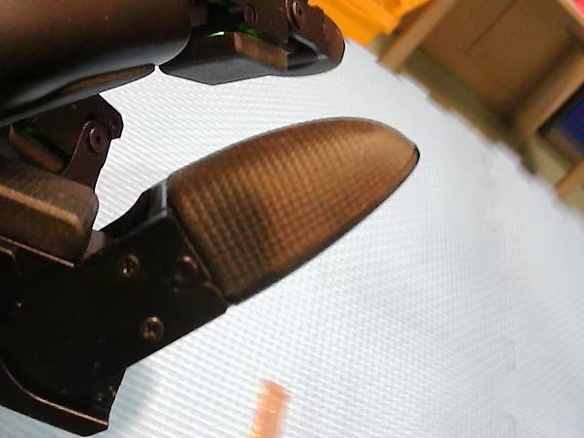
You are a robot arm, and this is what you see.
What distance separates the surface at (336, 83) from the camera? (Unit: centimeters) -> 42.7
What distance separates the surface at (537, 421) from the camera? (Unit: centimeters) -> 32.8
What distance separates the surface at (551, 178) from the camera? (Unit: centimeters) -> 223.5
